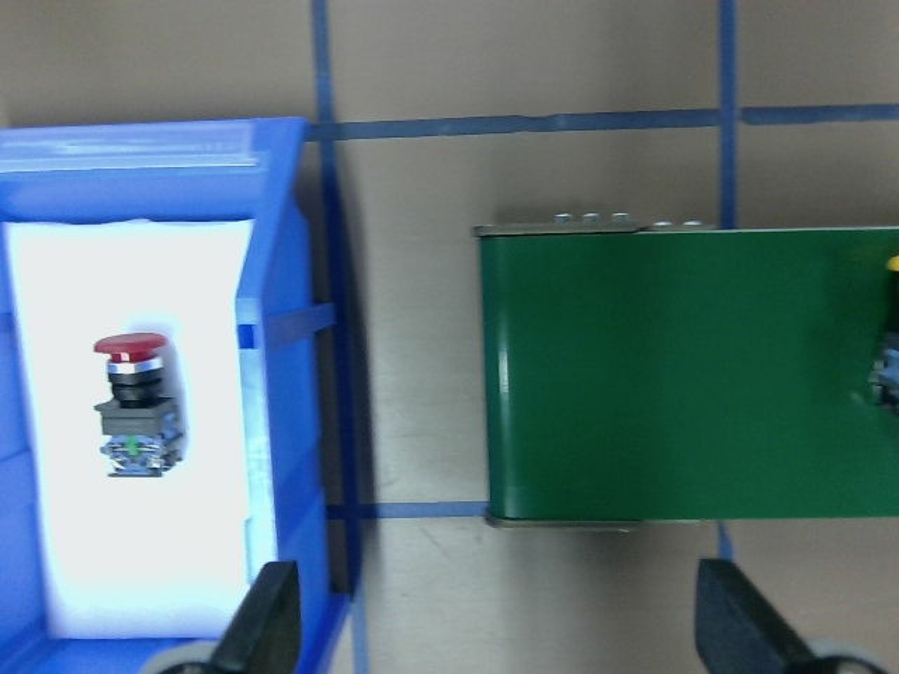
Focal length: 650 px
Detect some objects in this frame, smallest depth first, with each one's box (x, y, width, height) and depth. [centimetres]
blue plastic bin: [0, 118, 346, 556]; 33.7 cm
green conveyor belt: [480, 227, 419, 294]; 33.9 cm
white foam sheet: [6, 220, 245, 417]; 40.1 cm

